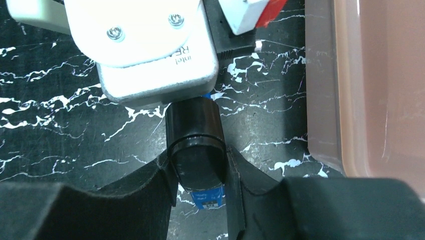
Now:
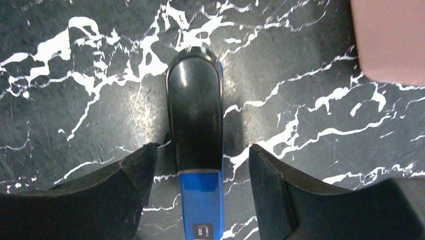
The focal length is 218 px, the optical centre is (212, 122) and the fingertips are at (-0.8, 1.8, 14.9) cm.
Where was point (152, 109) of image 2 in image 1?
[163, 137]
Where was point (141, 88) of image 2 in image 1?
[161, 121]
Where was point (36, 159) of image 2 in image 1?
[81, 147]
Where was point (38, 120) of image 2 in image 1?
[93, 124]
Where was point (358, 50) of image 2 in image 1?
[308, 136]
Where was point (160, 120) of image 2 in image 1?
[165, 146]
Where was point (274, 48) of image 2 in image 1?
[253, 120]
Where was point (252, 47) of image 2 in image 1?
[238, 116]
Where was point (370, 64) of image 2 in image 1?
[313, 150]
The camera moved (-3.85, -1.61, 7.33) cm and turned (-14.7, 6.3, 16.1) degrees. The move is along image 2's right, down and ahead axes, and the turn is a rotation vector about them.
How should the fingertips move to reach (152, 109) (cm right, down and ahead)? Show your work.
In image 1: (163, 137)
Lens distortion: small
Without the rotation = (163, 137) rotated by (14.7, -6.3, -16.1) degrees = (135, 98)
Parallax in x = 135 - 152 = -17 px
Pixels from centre = 135 - 212 = -77 px
Depth = (focal length · move right - pixels from centre · move ahead) / parallax = (218 · (-3.85) - (-77) · 7.33) / (-17) = (-839.3 - (-564.41)) / (-17) = -274.89 / (-17) = 16.2 cm
Right of the camera = (x - centre x) · depth / focal length = (152 - 212) · 16.2 / 218 = -4.5 cm
Down from the camera = (y - centre y) · depth / focal length = (109 - 122) · 16.2 / 218 = -1.0 cm
From the fingertips = (right, down, depth) - fingertips = (-4.5, -1.0, 16.2) - (-0.8, 1.8, 14.9) = (-3.7, -2.8, 1.3) cm
Between the fingers? no
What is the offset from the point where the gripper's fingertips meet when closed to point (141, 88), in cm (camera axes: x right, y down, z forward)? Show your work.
In image 1: (161, 121)
Lens distortion: small
Without the rotation = (161, 121) rotated by (14.7, -6.3, -16.1) degrees = (127, 82)
Parallax in x = 127 - 141 = -14 px
Pixels from centre = 127 - 212 = -85 px
Depth = (focal length · move right - pixels from centre · move ahead) / parallax = (218 · (-3.85) - (-85) · 7.33) / (-14) = (-839.3 - (-623.05)) / (-14) = -216.25 / (-14) = 15.4 cm
Right of the camera = (x - centre x) · depth / focal length = (141 - 212) · 15.4 / 218 = -5.0 cm
Down from the camera = (y - centre y) · depth / focal length = (88 - 122) · 15.4 / 218 = -2.4 cm
From the fingertips = (right, down, depth) - fingertips = (-5.0, -2.4, 15.4) - (-0.8, 1.8, 14.9) = (-4.2, -4.2, 0.5) cm
Between the fingers? no
